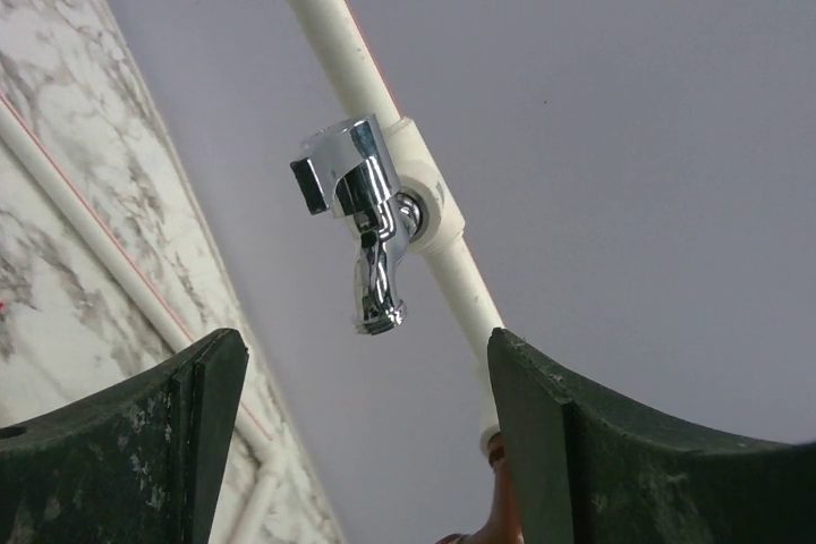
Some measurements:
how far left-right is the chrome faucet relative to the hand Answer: Left 0.7 centimetres
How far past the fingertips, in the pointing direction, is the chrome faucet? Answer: About 4.7 centimetres
